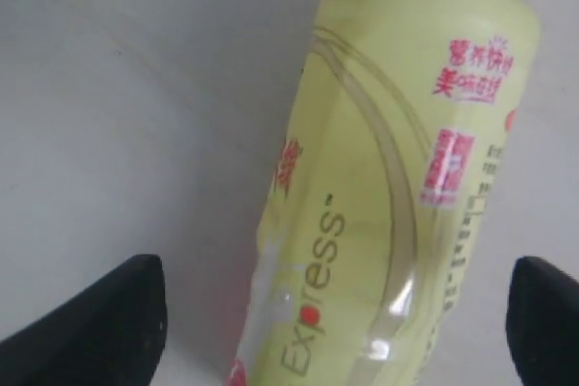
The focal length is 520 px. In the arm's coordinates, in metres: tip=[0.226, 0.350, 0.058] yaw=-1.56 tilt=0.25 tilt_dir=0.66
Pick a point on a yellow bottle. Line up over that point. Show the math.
Yellow bottle: at (392, 190)
Where the gripper would land: (349, 269)
Error right in the picture ≈ 0.010 m
Error up in the picture ≈ 0.021 m
Picture right, in the arm's axes = (cos(yaw), sin(yaw)) = (cos(-1.56), sin(-1.56)) = (0.011, -1.000)
Picture up, in the arm's axes = (-sin(yaw), cos(yaw)) = (1.000, 0.011)
Move = error right × picture right + error up × picture up = 0.010 × (0.011, -1.000) + 0.021 × (1.000, 0.011) = (0.021, -0.010) m
Goal = tip + move = (0.226, 0.350) + (0.021, -0.010) = (0.247, 0.340) m
Distance to move = √(0.021² + (-0.010)²) = 0.023 m
Lined up already (within 0.02 m)? 0.023 ≥ 0.02, so no
